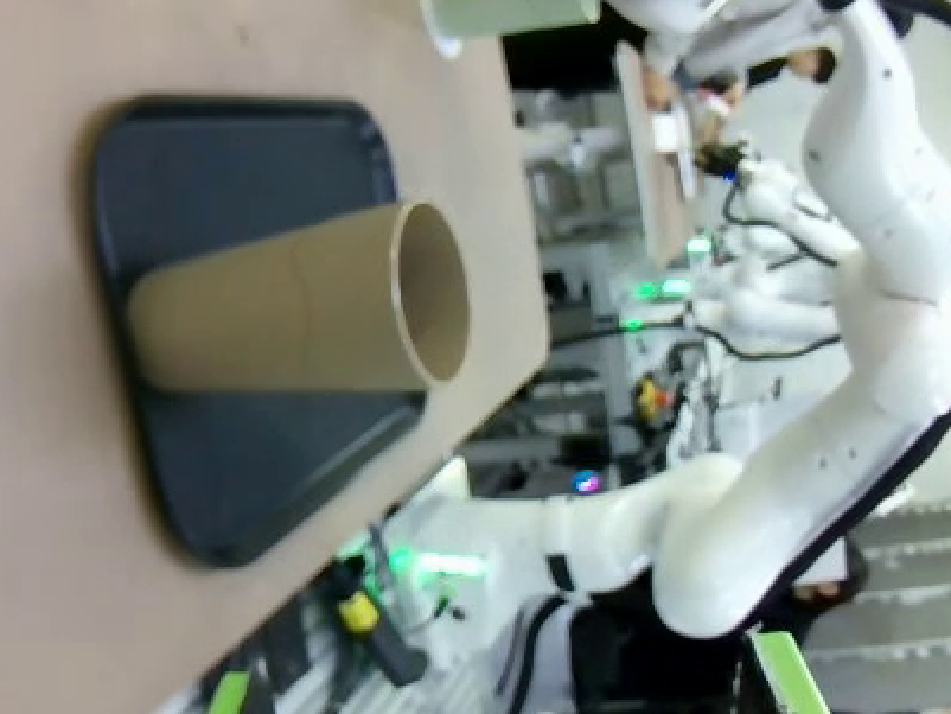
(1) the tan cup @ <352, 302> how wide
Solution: 7.1 centimeters
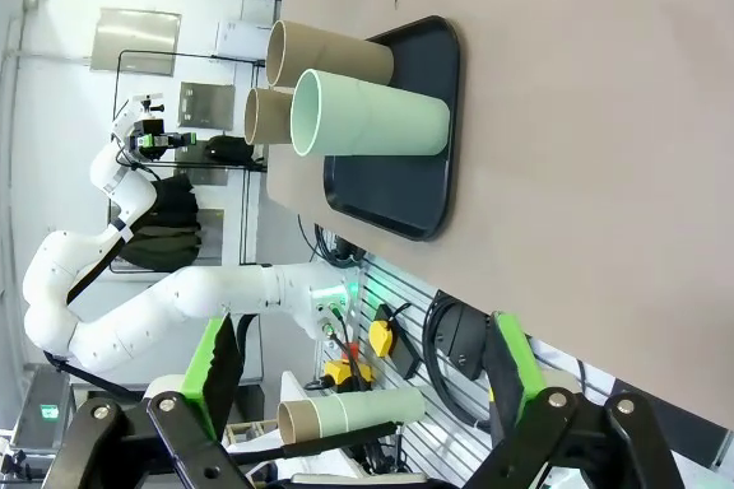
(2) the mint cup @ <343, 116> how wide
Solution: 7.2 centimeters
